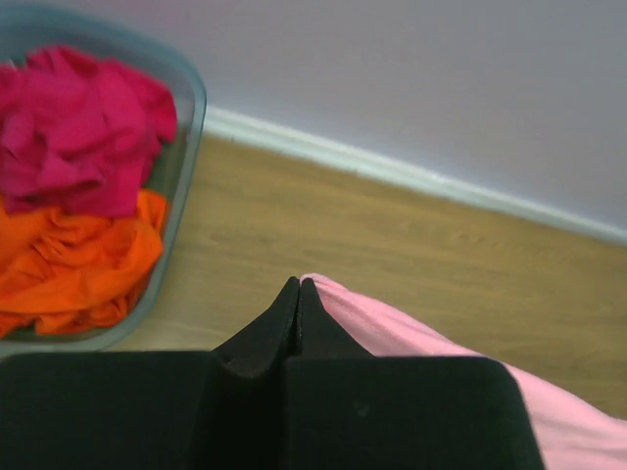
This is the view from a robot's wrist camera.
Question: Is the magenta t-shirt seen at (x=73, y=126) in front of the grey-blue plastic basket seen at (x=188, y=108), as seen from the camera?
Answer: Yes

Question: What's the depth of the point at (x=150, y=335) in this frame (centimetres)? Round it.
Answer: 40

Question: The point at (x=228, y=107) vs the point at (x=458, y=394): is the first one nearer the camera?
Answer: No

